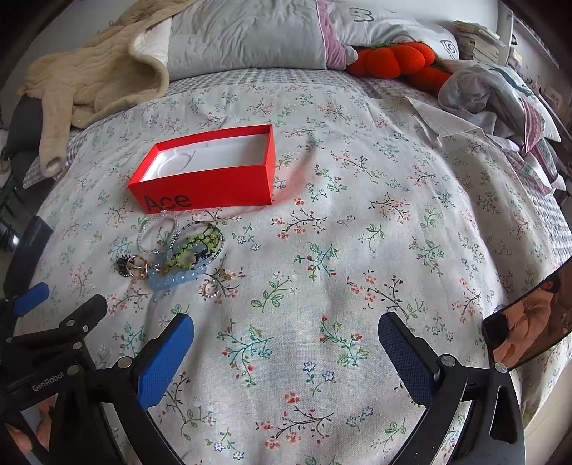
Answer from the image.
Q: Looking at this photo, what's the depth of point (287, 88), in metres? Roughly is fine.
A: That's 0.40 metres.
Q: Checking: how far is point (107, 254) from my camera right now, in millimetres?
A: It's about 221 millimetres away.
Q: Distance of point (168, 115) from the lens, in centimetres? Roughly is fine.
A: I'd estimate 41 centimetres.
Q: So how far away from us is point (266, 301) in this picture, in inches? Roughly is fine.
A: 7 inches from the camera.
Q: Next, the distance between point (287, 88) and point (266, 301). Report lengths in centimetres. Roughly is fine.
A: Somewhere around 46 centimetres.
